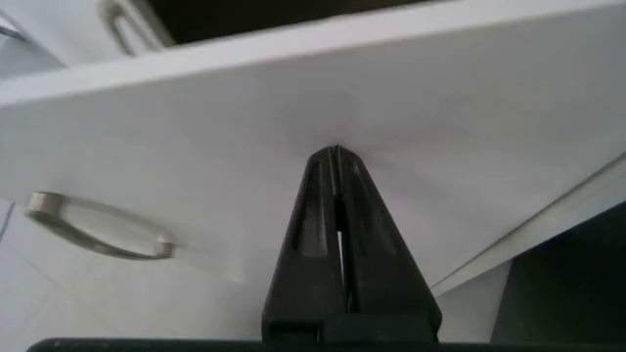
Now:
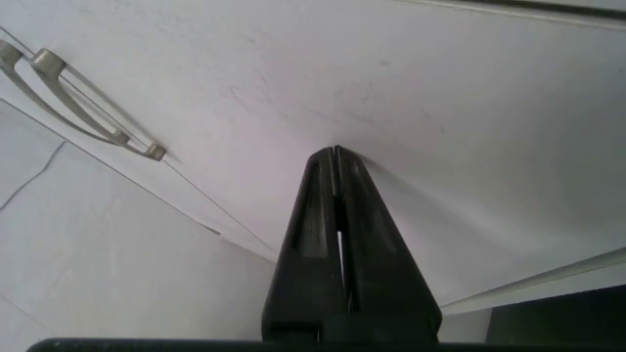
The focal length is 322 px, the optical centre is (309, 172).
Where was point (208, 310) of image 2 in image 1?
[226, 286]
